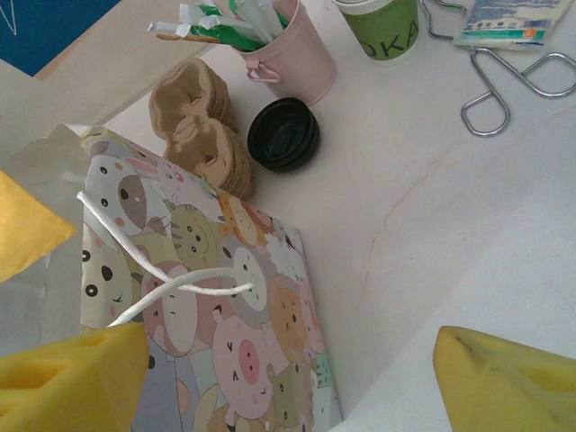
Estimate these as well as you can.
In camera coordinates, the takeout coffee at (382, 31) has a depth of 14.7 inches.
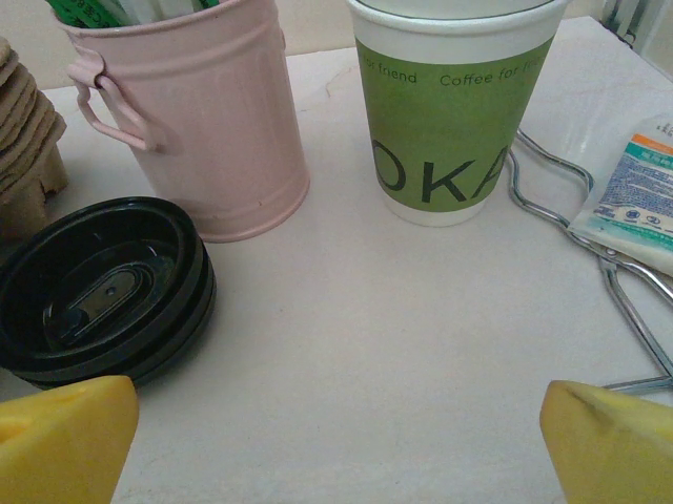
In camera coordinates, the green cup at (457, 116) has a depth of 6.5 inches.
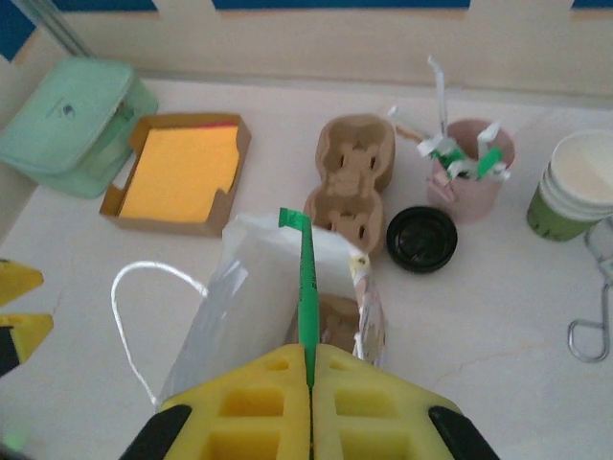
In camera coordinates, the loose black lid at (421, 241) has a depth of 20.2 inches.
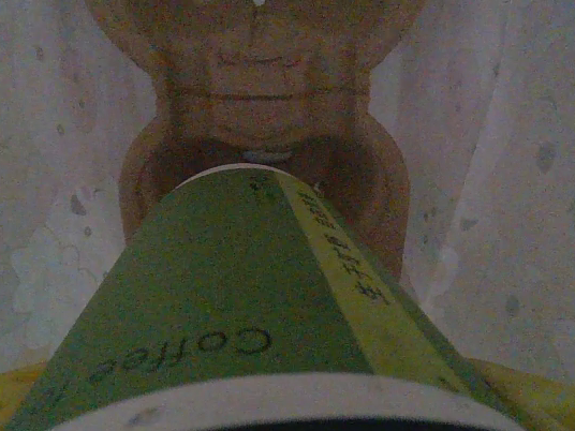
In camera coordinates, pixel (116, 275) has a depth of 3.3 inches.
